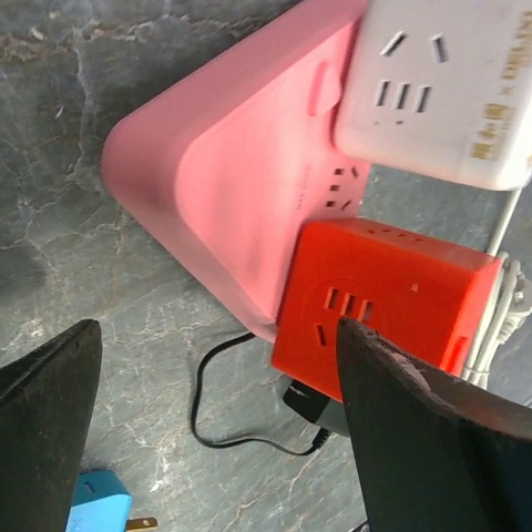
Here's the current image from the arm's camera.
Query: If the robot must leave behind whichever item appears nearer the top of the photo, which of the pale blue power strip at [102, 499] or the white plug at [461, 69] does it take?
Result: The pale blue power strip.
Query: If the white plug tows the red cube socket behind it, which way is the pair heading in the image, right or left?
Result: Right.
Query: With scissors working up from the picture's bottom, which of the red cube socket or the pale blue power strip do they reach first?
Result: The pale blue power strip.
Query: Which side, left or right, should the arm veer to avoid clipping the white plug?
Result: Left.
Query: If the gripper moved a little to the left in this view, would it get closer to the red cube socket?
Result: No.
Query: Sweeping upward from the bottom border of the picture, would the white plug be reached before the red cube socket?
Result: No.
